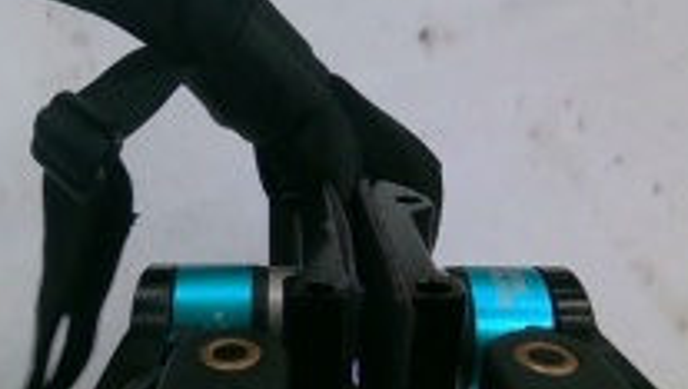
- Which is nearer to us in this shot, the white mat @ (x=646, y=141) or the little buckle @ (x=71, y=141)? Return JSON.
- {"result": "little buckle"}
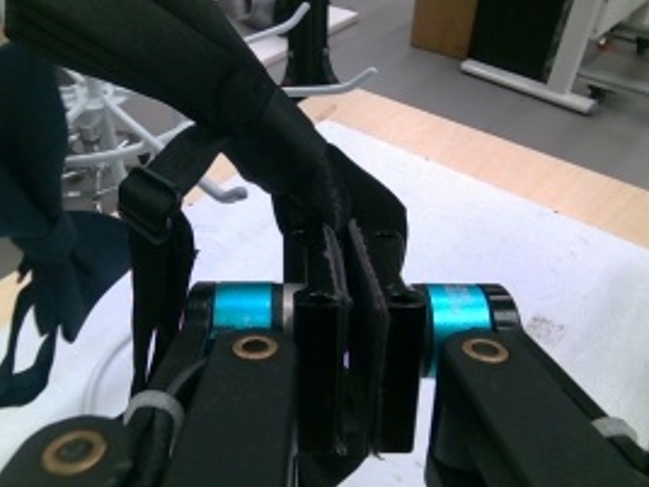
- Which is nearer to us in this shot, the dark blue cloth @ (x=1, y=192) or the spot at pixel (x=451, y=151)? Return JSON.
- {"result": "dark blue cloth @ (x=1, y=192)"}
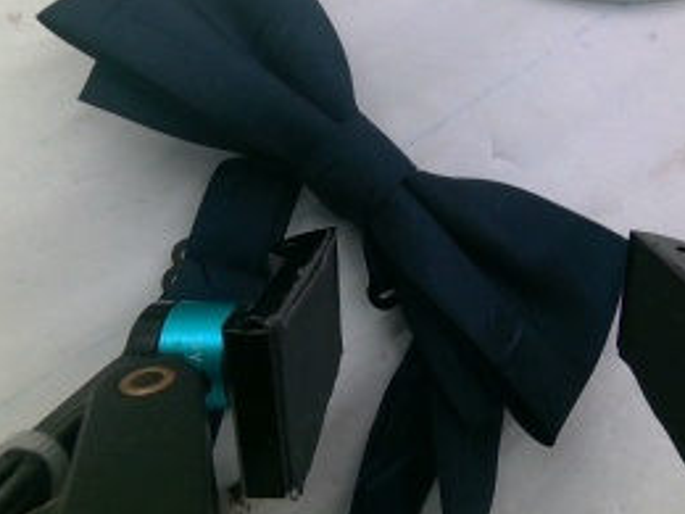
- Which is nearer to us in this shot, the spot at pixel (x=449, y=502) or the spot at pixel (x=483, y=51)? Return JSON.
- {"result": "spot at pixel (x=449, y=502)"}
